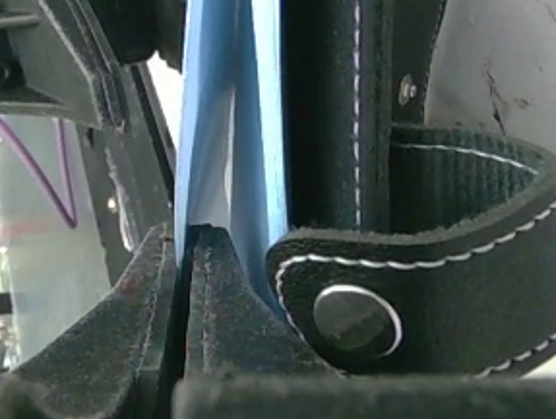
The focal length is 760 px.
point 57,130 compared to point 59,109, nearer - Point 59,109
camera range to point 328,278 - 12.5 centimetres
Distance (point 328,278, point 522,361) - 3.8 centimetres
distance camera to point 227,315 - 9.9 centimetres
